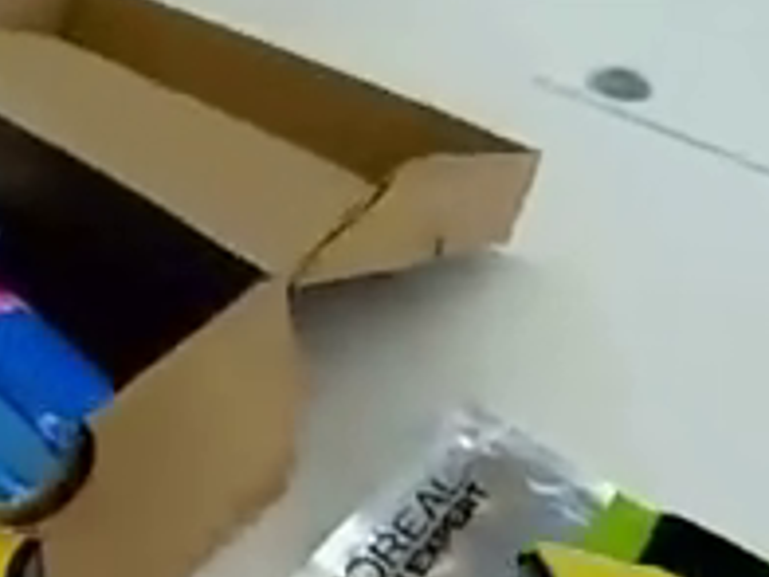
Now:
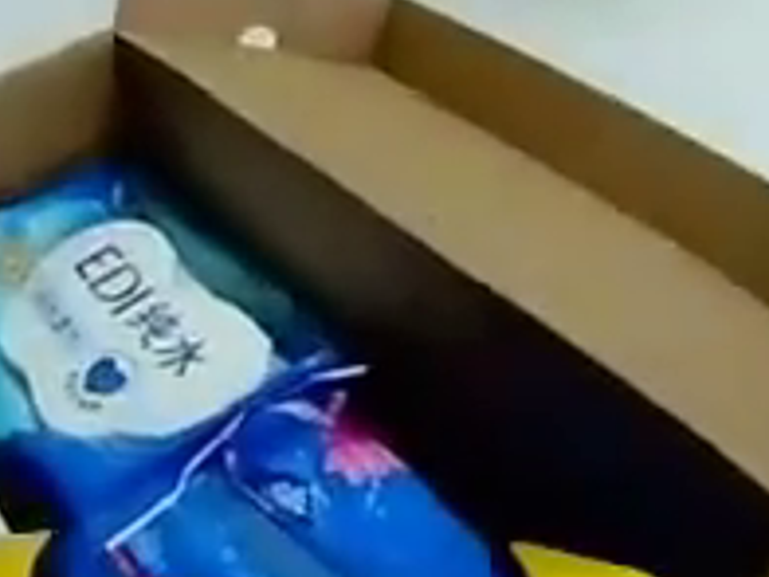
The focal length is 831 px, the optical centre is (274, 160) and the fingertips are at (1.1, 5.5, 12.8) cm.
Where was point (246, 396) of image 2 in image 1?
out of view
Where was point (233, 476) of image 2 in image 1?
out of view
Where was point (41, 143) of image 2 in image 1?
out of view
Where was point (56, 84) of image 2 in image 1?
out of view
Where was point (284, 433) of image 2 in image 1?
out of view
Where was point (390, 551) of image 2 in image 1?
[1, 351]
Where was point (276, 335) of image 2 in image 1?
out of view
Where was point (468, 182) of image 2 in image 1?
[95, 98]
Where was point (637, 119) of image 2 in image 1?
[250, 44]
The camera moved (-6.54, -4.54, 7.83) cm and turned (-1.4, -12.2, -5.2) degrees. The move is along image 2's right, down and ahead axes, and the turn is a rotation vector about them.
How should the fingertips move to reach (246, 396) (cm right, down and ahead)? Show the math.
In image 1: out of view, so can't triangulate
Depth ≈ 22.6 cm
Right of the camera ≈ -0.8 cm
Down from the camera ≈ 6.6 cm
From the fingertips = (right, down, depth) - fingertips = (-0.8, 6.6, 22.6) - (1.1, 5.5, 12.8) = (-1.9, 1.1, 9.8) cm
Is that point where the fingertips would close? no
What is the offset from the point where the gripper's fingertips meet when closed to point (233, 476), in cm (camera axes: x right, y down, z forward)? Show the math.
In image 1: out of view, so can't triangulate
Depth ≈ 19.5 cm
Right of the camera ≈ -1.0 cm
Down from the camera ≈ 7.8 cm
From the fingertips = (right, down, depth) - fingertips = (-1.0, 7.8, 19.5) - (1.1, 5.5, 12.8) = (-2.1, 2.3, 6.7) cm
Is that point where the fingertips would close? no
